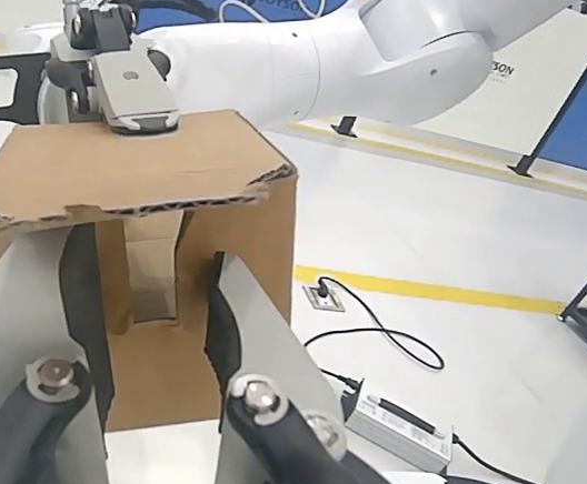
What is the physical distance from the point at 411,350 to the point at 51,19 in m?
2.34

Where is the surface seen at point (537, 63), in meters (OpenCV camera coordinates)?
(1.529, -1.134, 3.832)

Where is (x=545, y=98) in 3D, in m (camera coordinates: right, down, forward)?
(1.645, -0.953, 4.005)

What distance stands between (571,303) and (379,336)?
3.379 feet

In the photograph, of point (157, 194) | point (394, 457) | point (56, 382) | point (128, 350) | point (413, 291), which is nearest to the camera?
point (56, 382)

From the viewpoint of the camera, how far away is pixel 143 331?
136 millimetres

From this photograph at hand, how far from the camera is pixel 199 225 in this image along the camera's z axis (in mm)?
129

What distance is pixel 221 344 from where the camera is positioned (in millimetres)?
113

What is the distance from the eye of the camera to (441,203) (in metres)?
3.06

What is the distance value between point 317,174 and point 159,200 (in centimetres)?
273.9

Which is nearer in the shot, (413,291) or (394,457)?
(394,457)

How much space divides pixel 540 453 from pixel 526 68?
9.548 feet

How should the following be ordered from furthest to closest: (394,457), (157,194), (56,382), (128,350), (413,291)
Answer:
1. (413,291)
2. (394,457)
3. (128,350)
4. (157,194)
5. (56,382)

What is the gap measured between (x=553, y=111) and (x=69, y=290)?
4.44 m

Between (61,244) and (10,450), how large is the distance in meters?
0.05

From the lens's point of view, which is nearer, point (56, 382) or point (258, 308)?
point (56, 382)

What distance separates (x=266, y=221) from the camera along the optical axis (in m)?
0.13

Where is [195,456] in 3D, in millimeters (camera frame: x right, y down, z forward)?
(-74, 168, 402)

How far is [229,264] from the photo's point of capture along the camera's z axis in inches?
4.99

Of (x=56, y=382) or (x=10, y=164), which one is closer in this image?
(x=56, y=382)

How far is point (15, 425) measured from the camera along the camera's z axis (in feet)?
0.24

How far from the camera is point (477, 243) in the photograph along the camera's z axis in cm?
274.4

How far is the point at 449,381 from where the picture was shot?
173.5 centimetres
